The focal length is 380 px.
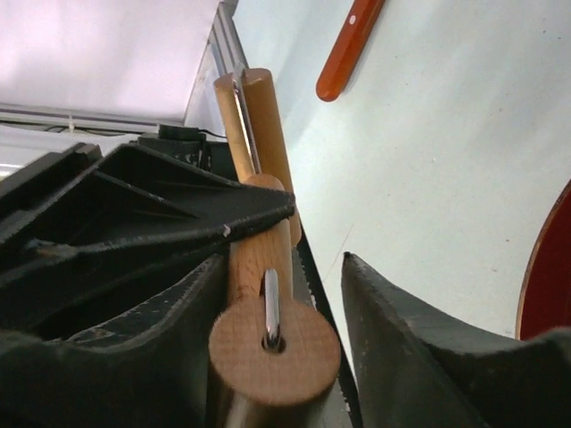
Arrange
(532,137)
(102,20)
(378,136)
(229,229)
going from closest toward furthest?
(229,229) → (532,137) → (378,136) → (102,20)

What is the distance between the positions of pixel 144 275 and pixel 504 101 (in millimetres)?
214

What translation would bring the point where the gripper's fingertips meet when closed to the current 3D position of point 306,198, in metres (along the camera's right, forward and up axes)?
(0.023, 0.261, 0.034)

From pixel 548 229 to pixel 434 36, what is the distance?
0.157 m

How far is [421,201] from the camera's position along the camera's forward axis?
27.4 cm

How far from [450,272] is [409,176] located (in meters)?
0.076

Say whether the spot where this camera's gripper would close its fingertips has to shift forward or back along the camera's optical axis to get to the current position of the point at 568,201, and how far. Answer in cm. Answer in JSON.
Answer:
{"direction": "forward", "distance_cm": 2.1}

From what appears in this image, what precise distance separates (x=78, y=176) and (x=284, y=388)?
0.387ft

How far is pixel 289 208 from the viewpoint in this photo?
0.152m

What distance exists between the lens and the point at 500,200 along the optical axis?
8.80 inches

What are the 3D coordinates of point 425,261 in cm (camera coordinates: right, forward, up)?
(9.9, 27.1, -3.4)

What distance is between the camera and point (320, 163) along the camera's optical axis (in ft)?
1.262

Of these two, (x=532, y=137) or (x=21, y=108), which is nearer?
(x=532, y=137)

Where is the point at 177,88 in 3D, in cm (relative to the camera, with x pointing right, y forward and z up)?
(-21.8, 77.3, 25.3)

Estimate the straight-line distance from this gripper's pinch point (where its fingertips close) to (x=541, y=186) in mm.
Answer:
151

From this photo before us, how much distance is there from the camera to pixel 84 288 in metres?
0.126

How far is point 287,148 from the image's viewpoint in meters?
0.444

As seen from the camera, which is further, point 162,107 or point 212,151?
point 162,107

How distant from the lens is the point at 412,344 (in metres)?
0.065

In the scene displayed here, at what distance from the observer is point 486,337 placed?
69 millimetres

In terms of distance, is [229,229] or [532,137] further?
[532,137]

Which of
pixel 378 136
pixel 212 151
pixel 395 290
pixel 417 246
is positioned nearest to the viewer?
pixel 395 290

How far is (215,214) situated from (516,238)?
17.1cm

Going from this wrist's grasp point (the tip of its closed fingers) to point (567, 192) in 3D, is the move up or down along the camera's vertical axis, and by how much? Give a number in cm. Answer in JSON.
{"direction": "up", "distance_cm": 2.7}

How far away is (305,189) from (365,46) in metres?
0.151

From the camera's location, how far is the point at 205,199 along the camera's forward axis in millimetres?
160

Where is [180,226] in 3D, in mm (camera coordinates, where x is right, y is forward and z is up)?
(-40, 146, -5)
